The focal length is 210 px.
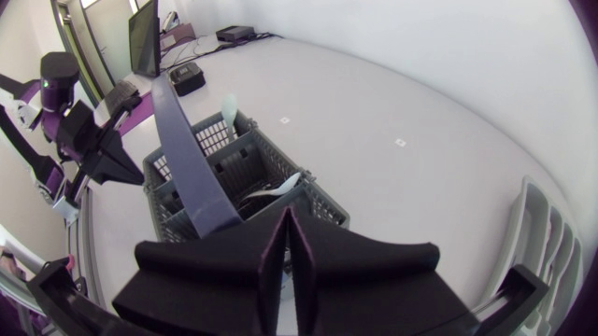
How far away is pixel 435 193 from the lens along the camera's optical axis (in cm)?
27.5

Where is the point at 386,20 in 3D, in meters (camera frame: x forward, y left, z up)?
(0.463, -0.271, 0.388)

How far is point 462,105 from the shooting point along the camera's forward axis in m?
0.42

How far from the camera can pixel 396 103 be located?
1.430 ft

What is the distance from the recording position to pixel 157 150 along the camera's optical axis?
0.24 metres

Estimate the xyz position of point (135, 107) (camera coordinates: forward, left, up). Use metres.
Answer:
(0.628, 0.584, 0.186)

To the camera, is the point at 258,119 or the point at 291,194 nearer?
the point at 291,194

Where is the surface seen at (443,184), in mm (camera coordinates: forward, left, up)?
(282, -252, -45)

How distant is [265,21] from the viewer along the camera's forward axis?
2.886ft

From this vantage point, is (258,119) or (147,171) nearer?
(147,171)

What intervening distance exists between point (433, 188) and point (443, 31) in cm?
39.6

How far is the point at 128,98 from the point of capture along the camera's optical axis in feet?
2.02

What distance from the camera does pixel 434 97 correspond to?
0.44 meters

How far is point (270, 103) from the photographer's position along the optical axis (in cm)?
48.9

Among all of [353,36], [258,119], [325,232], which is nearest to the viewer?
[325,232]

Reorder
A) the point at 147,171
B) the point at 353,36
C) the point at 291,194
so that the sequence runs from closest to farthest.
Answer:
1. the point at 291,194
2. the point at 147,171
3. the point at 353,36

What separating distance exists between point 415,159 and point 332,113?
194mm

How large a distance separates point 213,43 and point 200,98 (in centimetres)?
66.0

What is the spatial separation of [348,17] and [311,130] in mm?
449

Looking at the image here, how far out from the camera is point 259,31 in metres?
0.97

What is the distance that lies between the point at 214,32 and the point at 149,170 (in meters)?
1.63

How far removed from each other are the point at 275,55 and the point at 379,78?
385 mm

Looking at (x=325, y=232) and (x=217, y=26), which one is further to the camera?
(x=217, y=26)
